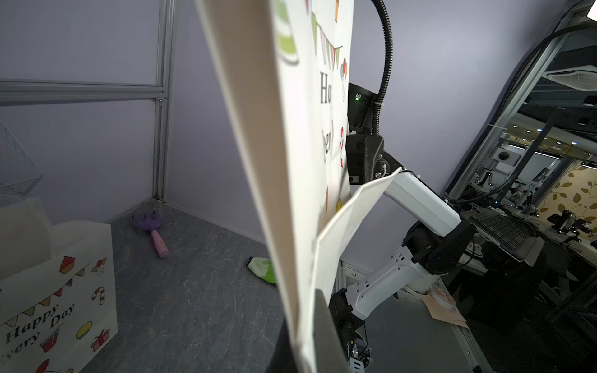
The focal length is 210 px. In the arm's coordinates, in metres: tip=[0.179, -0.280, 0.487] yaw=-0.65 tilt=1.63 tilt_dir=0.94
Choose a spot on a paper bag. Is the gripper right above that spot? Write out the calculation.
Paper bag: at (59, 324)
Going straight down, the gripper lands at: (301, 302)
Offset right in the picture ≈ -0.283 m
Offset up in the picture ≈ 0.141 m, after correcting for the viewing angle (in raw pixels, the point is below the landing spot)
Picture right, in the arm's axes = (cos(yaw), sin(yaw)) = (cos(-0.65), sin(-0.65)) = (0.796, -0.605)
Picture up, in the arm's axes = (-sin(yaw), cos(yaw)) = (0.605, 0.796)
Move = offset right × picture right + offset up × picture up = -0.283 × (0.796, -0.605) + 0.141 × (0.605, 0.796) = (-0.140, 0.283) m
Goal = tip + move = (0.179, -0.280) + (-0.140, 0.283) = (0.039, 0.003) m
Distance to move = √((-0.140)² + 0.283²) = 0.316 m
Lined up (within 0.02 m)? 0.316 ≥ 0.02, so no
